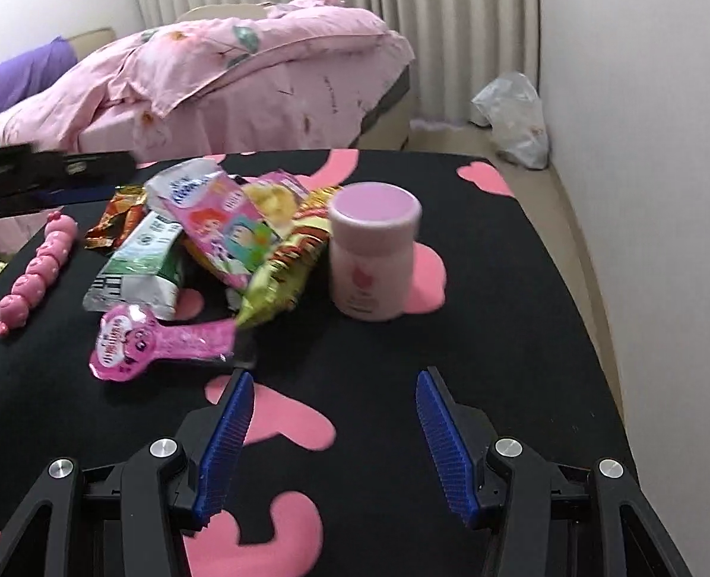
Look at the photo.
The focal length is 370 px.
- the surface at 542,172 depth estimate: 1.473 metres
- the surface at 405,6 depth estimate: 1.581 metres
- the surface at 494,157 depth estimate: 1.605 metres
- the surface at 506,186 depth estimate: 0.351 metres
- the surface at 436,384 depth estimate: 0.106 metres
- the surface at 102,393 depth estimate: 0.169 metres
